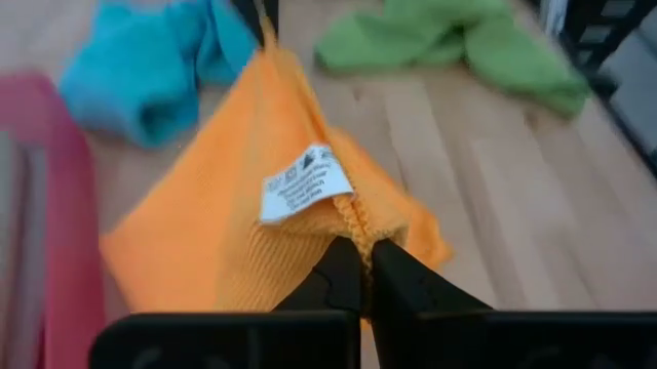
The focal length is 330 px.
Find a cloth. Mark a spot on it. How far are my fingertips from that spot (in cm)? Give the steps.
Where the fingertips would meet: pixel (362, 245), depth ≈ 11.0 cm
Cloth: pixel (427, 32), depth ≈ 35.4 cm
Ahead = object depth - fingertip depth = 35.4 - 11.0 = 24.4 cm
Right of the fingertips ≈ 9.3 cm
Down from the fingertips ≈ -18.5 cm
Distance = sqrt(ahead^2 + right^2 + down^2) = sqrt(24.4^2 + 9.3^2 + (-18.5)^2) = 32.0 cm
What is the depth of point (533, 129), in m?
0.322
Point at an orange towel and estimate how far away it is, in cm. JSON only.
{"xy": [199, 259], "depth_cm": 20.2}
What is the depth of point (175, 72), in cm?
29.1
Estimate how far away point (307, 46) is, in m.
0.361
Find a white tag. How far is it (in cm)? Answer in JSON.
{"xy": [311, 180], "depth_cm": 10.3}
